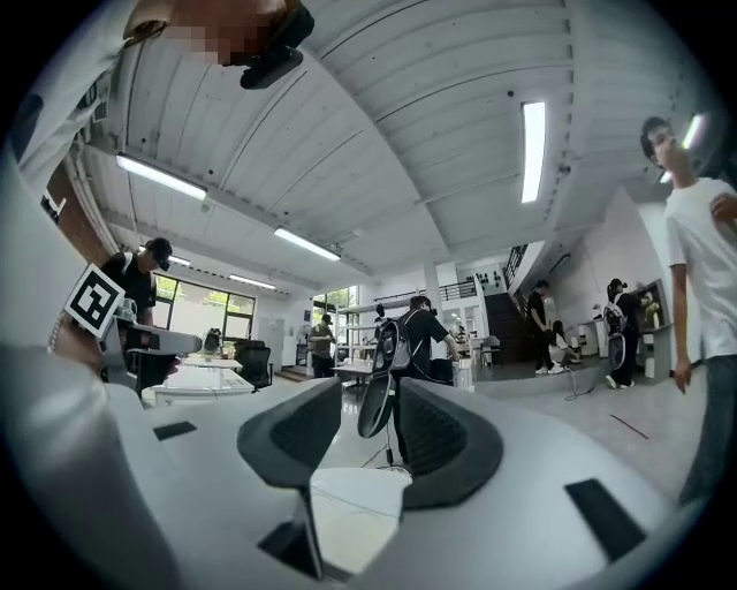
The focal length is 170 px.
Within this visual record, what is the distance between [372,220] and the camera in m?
2.689

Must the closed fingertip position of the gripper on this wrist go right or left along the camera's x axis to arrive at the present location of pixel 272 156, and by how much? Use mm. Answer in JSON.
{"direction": "left", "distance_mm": 1093}

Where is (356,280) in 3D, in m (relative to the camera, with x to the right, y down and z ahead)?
(-0.360, -0.384, 4.697)

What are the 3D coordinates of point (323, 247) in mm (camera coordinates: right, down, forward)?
(-757, -772, 2723)

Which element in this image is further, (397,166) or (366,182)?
(366,182)

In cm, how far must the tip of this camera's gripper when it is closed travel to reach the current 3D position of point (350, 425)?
253.8

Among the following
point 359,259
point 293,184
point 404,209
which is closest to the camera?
point 293,184

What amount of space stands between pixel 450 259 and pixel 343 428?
11.383 ft

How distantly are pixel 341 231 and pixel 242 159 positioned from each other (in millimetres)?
1837

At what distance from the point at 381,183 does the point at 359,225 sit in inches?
35.37

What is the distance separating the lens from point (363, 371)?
99.88 inches

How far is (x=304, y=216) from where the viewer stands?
2.529 m

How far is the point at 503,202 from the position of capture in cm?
209.6

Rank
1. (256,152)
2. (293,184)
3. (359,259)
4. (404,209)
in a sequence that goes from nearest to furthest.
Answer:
(256,152) < (293,184) < (404,209) < (359,259)

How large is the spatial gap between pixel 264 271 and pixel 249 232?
149.7 cm

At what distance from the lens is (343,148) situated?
4.998 ft

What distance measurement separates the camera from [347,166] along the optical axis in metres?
1.754

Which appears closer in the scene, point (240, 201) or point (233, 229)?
point (240, 201)

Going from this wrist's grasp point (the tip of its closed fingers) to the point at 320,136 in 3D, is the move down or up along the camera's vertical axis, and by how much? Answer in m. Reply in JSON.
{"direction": "up", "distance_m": 1.658}

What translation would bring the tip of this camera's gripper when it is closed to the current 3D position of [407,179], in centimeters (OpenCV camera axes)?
(42.2, -133.7, 160.3)

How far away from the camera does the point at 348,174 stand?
6.116 feet

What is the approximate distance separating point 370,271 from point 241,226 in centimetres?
296.1

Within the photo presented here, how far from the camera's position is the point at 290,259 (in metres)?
3.830

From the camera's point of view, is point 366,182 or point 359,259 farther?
point 359,259

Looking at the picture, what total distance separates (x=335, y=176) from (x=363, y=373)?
2.712m

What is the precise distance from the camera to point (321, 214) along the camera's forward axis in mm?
2532

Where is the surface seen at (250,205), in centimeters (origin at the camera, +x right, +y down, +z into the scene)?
(-178.1, -133.2, 214.3)
